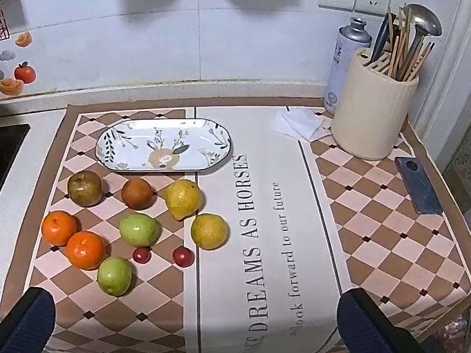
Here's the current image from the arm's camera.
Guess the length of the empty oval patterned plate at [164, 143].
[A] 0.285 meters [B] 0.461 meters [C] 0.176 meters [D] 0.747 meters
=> [A]
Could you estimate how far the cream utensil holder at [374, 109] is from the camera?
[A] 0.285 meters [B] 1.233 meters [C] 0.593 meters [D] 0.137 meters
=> [C]
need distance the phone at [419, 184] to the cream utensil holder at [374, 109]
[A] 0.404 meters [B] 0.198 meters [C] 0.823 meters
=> [B]
